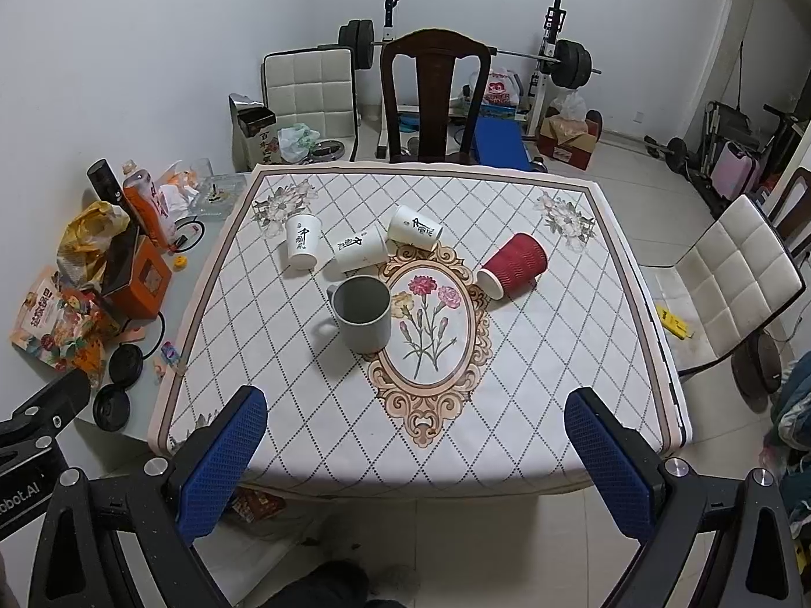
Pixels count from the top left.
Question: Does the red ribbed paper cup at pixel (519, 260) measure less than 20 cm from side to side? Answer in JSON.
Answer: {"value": true}

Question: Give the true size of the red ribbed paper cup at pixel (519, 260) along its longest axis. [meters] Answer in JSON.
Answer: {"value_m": 0.129}

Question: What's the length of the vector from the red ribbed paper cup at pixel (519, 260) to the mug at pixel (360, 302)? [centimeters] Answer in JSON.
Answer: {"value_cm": 27.5}

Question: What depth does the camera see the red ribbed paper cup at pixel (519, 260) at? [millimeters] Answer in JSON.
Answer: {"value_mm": 595}

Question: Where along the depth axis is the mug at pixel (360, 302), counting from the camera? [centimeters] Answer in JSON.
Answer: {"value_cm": 53.6}

